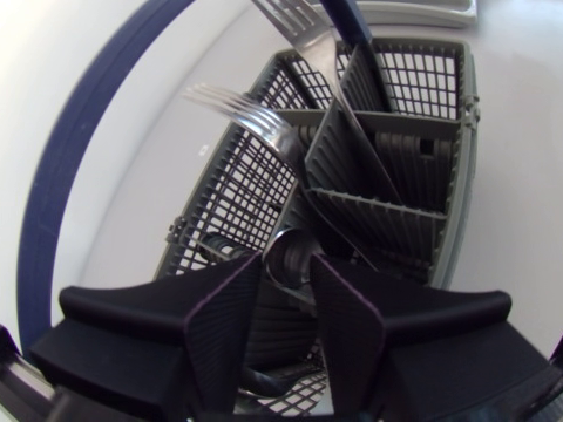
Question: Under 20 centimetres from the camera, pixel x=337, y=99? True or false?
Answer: True.

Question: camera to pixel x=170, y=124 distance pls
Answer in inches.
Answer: Around 20.0 inches.

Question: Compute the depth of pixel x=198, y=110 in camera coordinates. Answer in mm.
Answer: Around 464 millimetres.

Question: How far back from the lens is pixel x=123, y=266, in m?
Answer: Around 0.402 metres.

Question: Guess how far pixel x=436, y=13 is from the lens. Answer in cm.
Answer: Around 22.3 centimetres.

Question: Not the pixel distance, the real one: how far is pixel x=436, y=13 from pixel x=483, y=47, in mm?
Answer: Around 74 millimetres.

